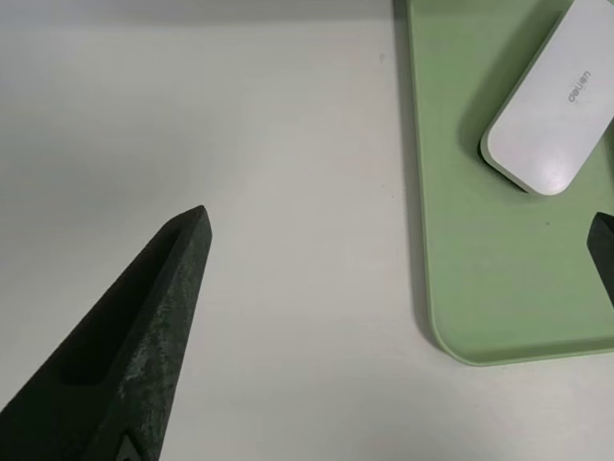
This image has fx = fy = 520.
| real distance the point at x=497, y=271 to the point at x=376, y=271 | 8.0 centimetres |
| camera-to-point at x=376, y=271 distance | 32.5 centimetres |
| estimated depth of the point at x=497, y=271 | 32.7 centimetres |
| viewer distance to the point at x=88, y=109 | 32.2 centimetres |
| the point at x=332, y=200 camera range | 32.7 centimetres |
| the point at x=339, y=170 depth (from camera) | 32.8 centimetres |
| camera-to-point at x=106, y=139 distance | 32.1 centimetres |
